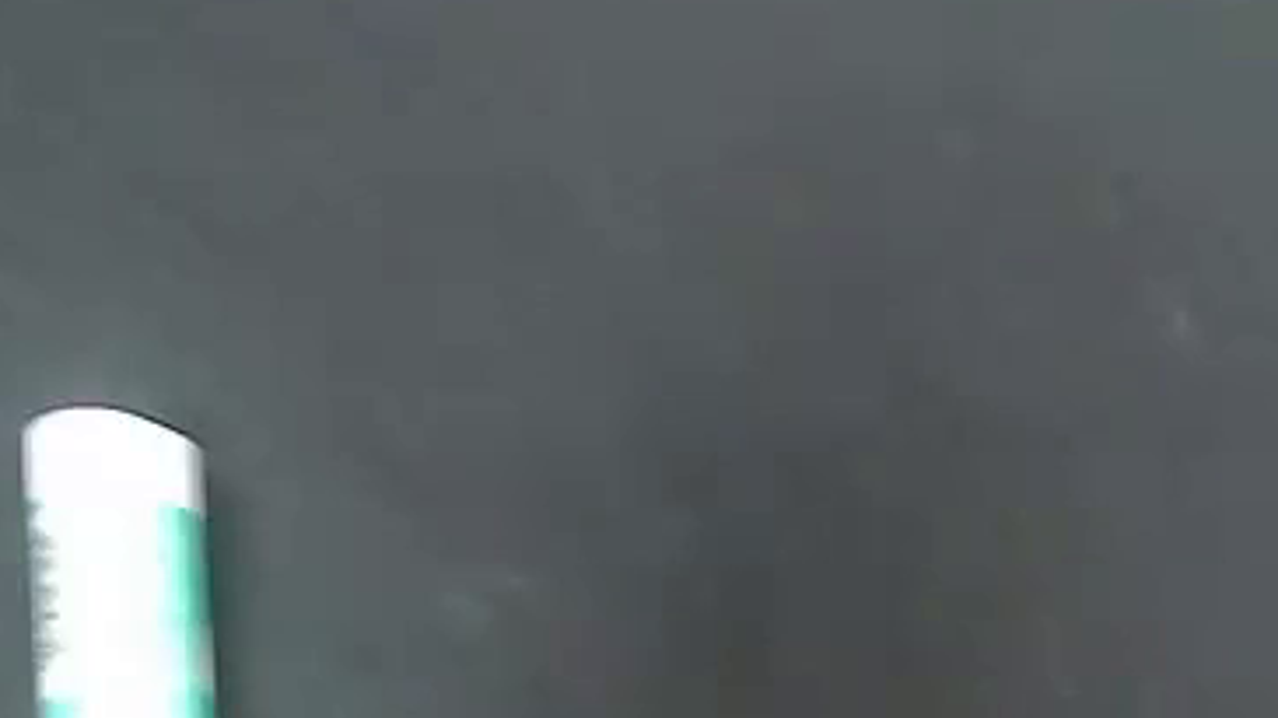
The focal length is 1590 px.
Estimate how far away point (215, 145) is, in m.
0.255
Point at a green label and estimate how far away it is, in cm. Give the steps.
Position in the image: (124, 702)
Edge pixels: (36, 701), (214, 693)
Size in pixels = √((214 − 36)² + (701 − 693)²) = 178 px
Real size ≈ 2.4 cm
Depth = focal length × real size ÷ size in pixels = 1590 × 2.4 ÷ 178 = 21.4 cm
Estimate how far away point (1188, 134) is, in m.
0.281
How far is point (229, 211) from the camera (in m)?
0.253
